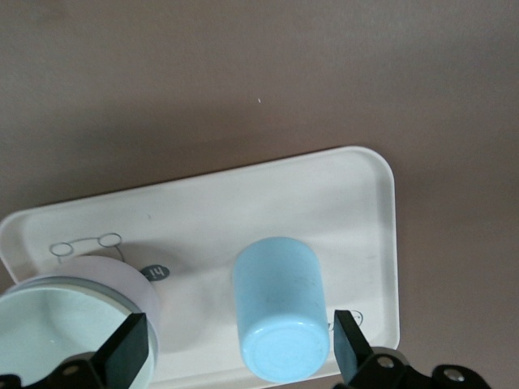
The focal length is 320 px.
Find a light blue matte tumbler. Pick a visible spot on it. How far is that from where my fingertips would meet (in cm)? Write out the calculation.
Where the fingertips would meet: pixel (242, 316), depth ≈ 16.4 cm
Light blue matte tumbler: pixel (279, 308), depth ≈ 19.6 cm
Forward = object depth - fingertip depth = 19.6 - 16.4 = 3.2 cm
Right of the fingertips ≈ 2.1 cm
Down from the fingertips ≈ 0.7 cm
Total distance = √(forward² + right² + down²) = √(3.2² + 2.1² + 0.7²) = 3.9 cm
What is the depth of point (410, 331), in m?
0.301
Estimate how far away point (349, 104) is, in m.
0.221
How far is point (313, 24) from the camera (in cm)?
20.2
